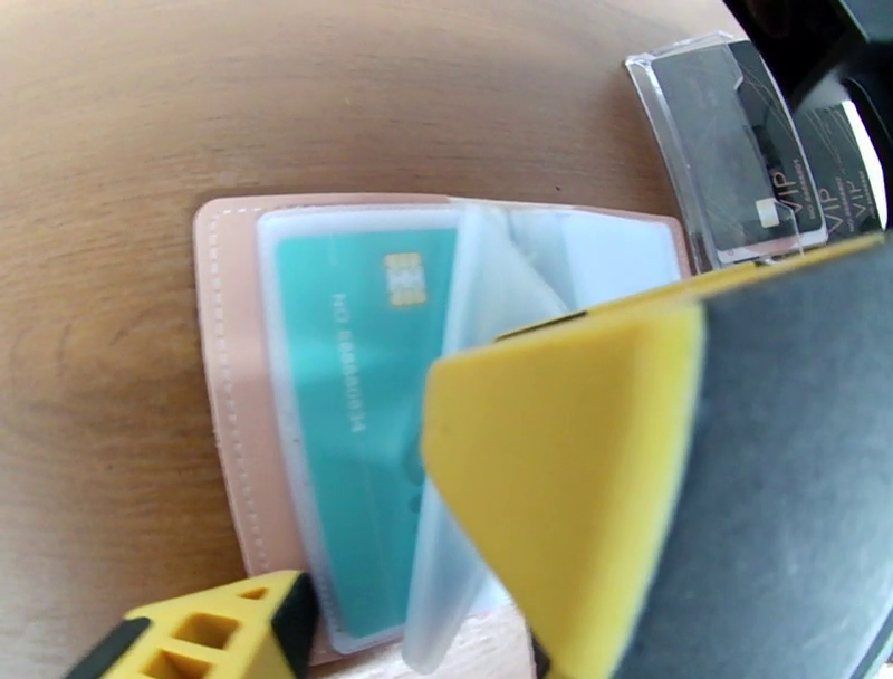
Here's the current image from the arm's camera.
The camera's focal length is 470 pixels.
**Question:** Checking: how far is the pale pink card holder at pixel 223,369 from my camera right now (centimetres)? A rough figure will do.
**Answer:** 9 cm

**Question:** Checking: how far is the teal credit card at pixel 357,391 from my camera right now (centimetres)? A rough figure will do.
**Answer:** 10 cm

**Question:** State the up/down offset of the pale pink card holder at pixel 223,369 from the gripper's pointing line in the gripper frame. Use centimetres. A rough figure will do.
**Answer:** 4 cm up

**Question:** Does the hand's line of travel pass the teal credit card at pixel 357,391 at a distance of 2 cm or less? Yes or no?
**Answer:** no

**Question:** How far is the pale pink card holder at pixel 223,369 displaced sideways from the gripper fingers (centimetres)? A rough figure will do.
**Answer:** 4 cm to the left

